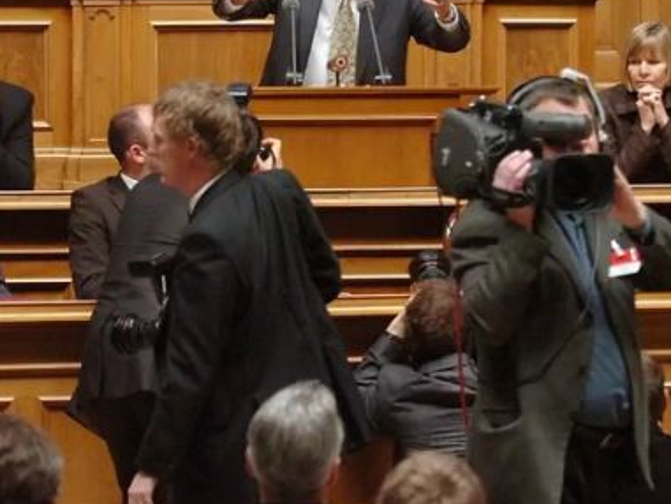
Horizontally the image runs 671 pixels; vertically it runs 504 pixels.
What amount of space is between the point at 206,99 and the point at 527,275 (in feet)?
4.67

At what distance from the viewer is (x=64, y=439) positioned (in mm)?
12355

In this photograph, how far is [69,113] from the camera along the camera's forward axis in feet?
66.0

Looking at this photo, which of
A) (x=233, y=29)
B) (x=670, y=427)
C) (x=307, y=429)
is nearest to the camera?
(x=307, y=429)

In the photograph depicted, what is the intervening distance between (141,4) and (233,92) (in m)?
7.96

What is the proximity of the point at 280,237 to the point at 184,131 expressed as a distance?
0.31 m

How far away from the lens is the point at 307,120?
49.9ft

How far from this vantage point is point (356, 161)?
15297 mm

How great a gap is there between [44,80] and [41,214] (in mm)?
4833

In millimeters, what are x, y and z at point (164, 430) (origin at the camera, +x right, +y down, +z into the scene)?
(-355, 371, 10358)

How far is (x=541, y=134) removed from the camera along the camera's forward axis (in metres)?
9.33

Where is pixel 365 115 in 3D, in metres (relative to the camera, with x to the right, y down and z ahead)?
(0.09, -0.42, 15.27)

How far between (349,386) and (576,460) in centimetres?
120

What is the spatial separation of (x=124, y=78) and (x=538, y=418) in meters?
10.8

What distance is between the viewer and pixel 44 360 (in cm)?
1240

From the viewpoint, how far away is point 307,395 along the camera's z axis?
29.3 feet

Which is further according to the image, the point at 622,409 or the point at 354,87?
the point at 354,87

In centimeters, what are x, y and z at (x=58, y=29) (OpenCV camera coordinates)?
(-112, -90, 2018)

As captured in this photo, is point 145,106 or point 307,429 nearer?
point 307,429

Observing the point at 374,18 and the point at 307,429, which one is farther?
the point at 374,18

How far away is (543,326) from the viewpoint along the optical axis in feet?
30.9

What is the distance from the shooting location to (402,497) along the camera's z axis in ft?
25.0

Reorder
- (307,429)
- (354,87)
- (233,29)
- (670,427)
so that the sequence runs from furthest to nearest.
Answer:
1. (233,29)
2. (354,87)
3. (670,427)
4. (307,429)
